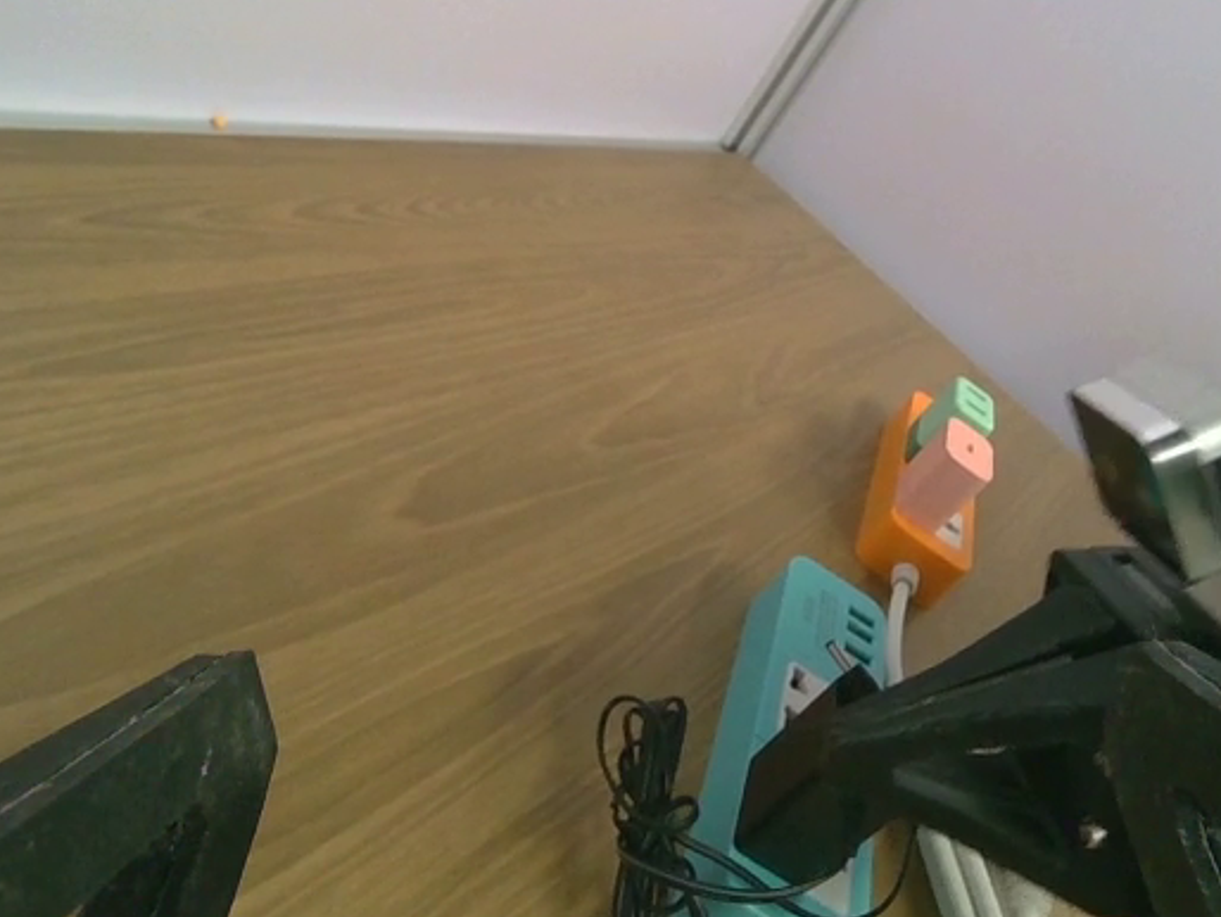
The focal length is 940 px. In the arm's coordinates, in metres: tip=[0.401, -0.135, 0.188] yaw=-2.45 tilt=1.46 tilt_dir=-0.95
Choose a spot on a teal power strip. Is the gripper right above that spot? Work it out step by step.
Teal power strip: at (808, 618)
Going straight down, the gripper lands: below the picture
Offset right in the picture ≈ 0.140 m
Offset up in the picture ≈ 0.190 m
Picture right, in the arm's axes = (cos(yaw), sin(yaw)) = (cos(-2.45), sin(-2.45)) = (-0.770, -0.638)
Picture up, in the arm's axes = (-sin(yaw), cos(yaw)) = (0.638, -0.770)
Move = offset right * picture right + offset up * picture up = 0.140 * (-0.770, -0.638) + 0.190 * (0.638, -0.770) = (0.013, -0.236) m
Goal = tip + move = (0.401, -0.135) + (0.013, -0.236) = (0.414, -0.371) m
Length of the move = sqrt(0.013^2 + (-0.236)^2) = 0.236 m
Lined up (within 0.02 m)? 0.236 >= 0.02, so no
